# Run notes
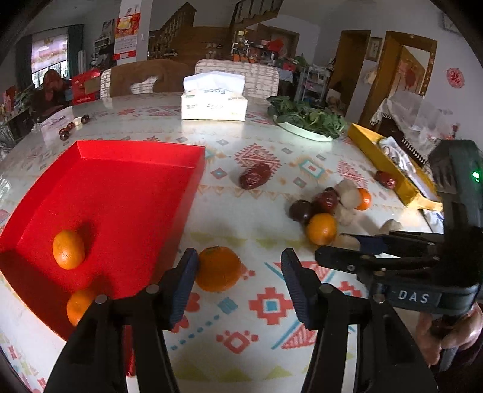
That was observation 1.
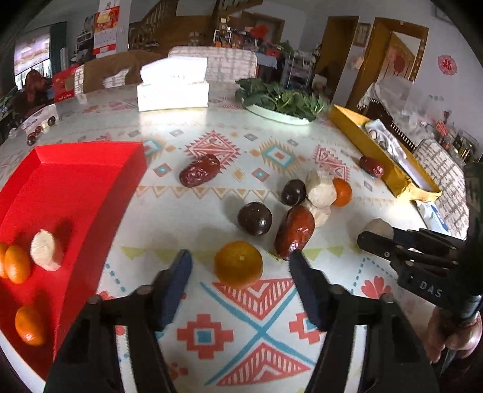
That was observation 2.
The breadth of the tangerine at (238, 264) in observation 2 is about 3.2 cm.
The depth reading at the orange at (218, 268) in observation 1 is 10.8 cm.
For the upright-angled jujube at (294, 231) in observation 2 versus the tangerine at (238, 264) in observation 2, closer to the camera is the tangerine.
